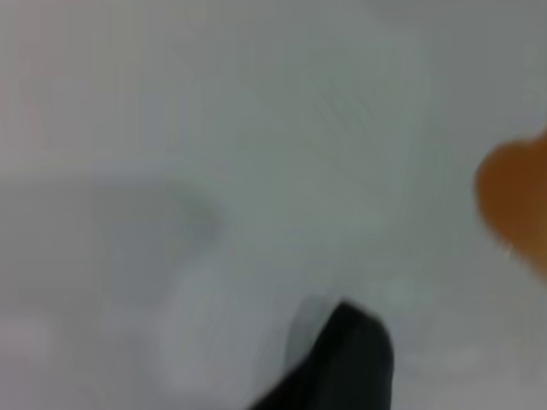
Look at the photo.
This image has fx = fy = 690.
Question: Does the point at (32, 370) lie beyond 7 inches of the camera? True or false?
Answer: true

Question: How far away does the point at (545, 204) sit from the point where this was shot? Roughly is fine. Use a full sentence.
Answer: The depth at the point at (545, 204) is 11 inches.

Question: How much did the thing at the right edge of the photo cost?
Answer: I can't tell its price from a photo.

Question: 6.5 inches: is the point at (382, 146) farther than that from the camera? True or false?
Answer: true

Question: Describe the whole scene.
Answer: The view is out of focus and mostly filled by a pale grey surface with faint shadows on it. A dark, pointed shape, probably part of the gripper, comes in from the bottom edge. A rounded orange object is partly visible at the right edge.

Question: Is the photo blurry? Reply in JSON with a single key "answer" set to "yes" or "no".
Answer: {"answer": "yes"}

